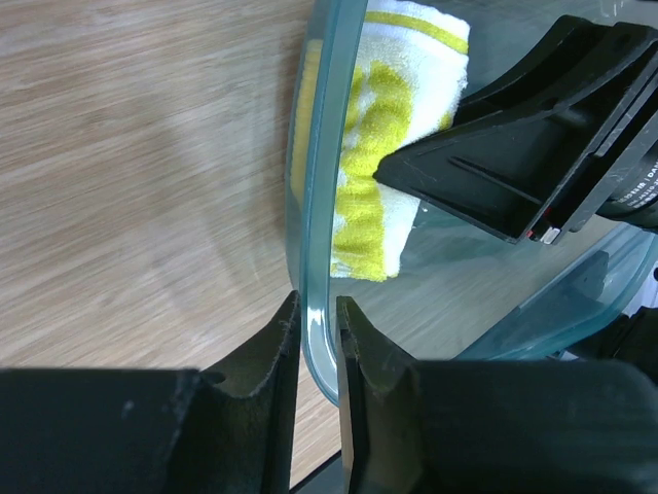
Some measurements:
Distance of the spot at pixel (330, 163) from the lens?
About 13.7 cm from the camera.
Distance of the spot at pixel (26, 176) from the lens?
About 15.4 cm from the camera.
Distance of the spot at pixel (107, 87) from the lens?
About 15.9 cm from the camera.
Distance of the spot at pixel (367, 331) from the lens?
About 10.2 cm from the camera.
Distance of the spot at pixel (155, 35) from the lens?
About 16.2 cm from the camera.
Distance of the spot at pixel (86, 164) from the lens?
About 16.3 cm from the camera.
